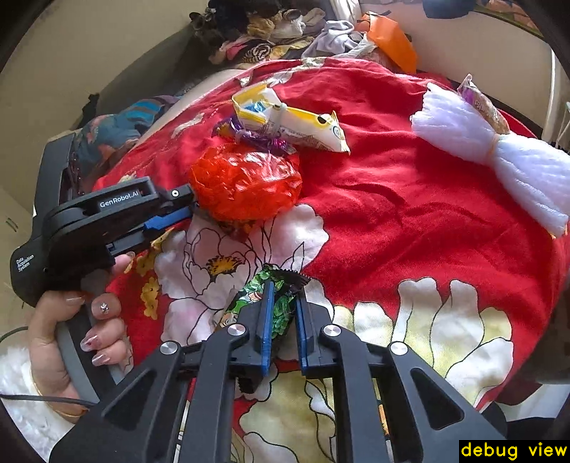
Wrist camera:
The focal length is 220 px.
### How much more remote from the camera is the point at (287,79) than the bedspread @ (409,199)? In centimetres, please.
The point at (287,79) is 21.1 centimetres farther back.

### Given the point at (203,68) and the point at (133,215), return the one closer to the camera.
The point at (133,215) sits closer.

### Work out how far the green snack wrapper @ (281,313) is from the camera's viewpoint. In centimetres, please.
10.7 centimetres or so.

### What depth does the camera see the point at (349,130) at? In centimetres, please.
Looks like 18.5 centimetres.

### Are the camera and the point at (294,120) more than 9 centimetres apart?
Yes.

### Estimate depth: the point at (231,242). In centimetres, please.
Estimated at 16.3 centimetres.

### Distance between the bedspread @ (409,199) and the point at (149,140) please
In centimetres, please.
Close to 72.9 centimetres.

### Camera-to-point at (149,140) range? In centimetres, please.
Roughly 55.9 centimetres.

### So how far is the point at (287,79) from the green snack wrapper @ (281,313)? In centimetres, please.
They're about 39.7 centimetres apart.

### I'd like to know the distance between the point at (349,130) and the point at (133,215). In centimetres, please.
Best guess: 19.3 centimetres.

